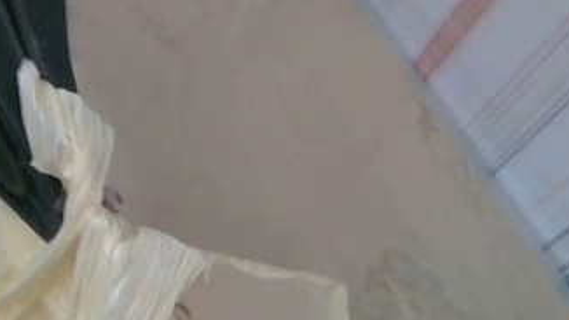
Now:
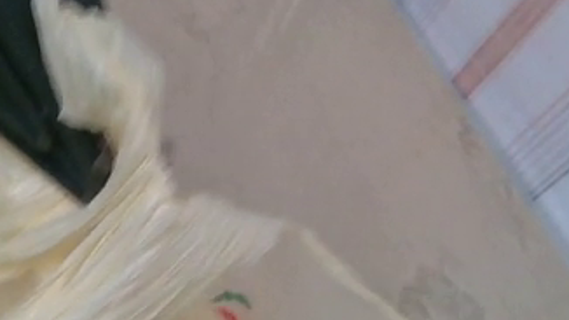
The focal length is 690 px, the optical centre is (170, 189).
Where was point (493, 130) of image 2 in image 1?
[451, 111]
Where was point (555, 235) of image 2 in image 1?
[512, 208]
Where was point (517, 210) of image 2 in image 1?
[474, 188]
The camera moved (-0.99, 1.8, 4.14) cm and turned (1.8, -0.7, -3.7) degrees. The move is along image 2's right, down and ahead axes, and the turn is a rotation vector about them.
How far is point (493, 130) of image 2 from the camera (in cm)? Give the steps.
In image 1: (451, 111)
Lens distortion: small
Corrected for the turn = (451, 111) rotated by (-1.8, 0.7, 3.7) degrees = (464, 151)
Disparity in x = 464 − 493 = -29 px
Pixels from centre = 464 − 170 = 294 px
Depth = (focal length × move right − pixels from centre × move ahead) ÷ disparity = (690 × (-0.99) − 294 × 4.14) ÷ (-29) = (-683.1 − 1217.16) ÷ (-29) = -1900.26 ÷ (-29) = 65.5 cm
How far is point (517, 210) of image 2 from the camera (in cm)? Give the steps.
In image 1: (474, 188)
Lens distortion: small
Corrected for the turn = (474, 188) rotated by (-1.8, 0.7, 3.7) degrees = (483, 230)
Disparity in x = 483 − 517 = -34 px
Pixels from centre = 483 − 170 = 313 px
Depth = (focal length × move right − pixels from centre × move ahead) ÷ disparity = (690 × (-0.99) − 313 × 4.14) ÷ (-34) = (-683.1 − 1295.82) ÷ (-34) = -1978.92 ÷ (-34) = 58.2 cm
